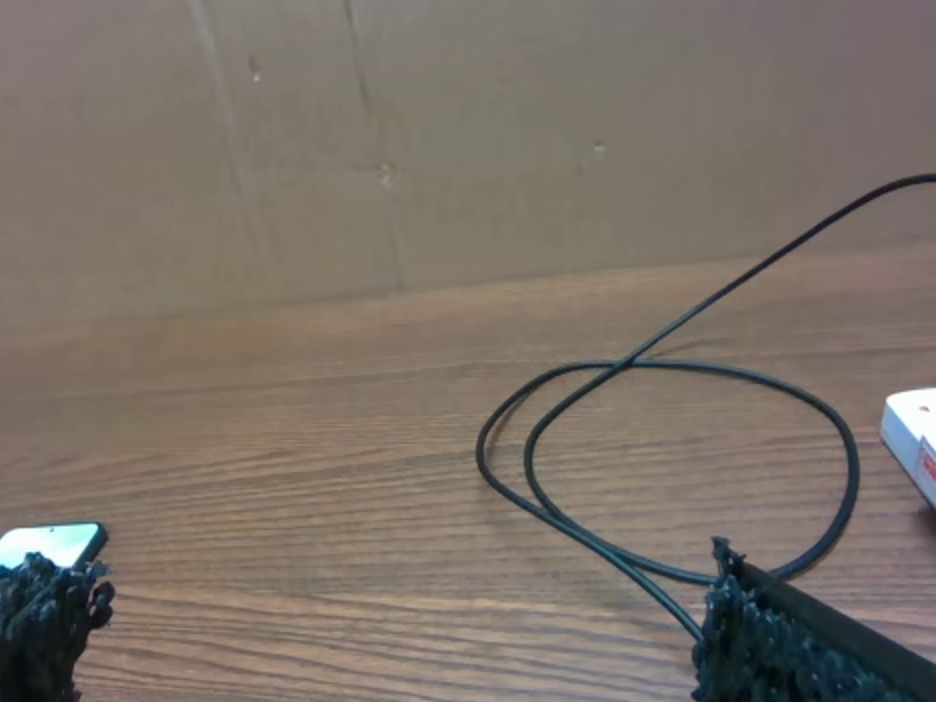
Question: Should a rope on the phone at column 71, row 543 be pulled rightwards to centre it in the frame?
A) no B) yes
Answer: B

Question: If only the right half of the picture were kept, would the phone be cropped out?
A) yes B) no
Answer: A

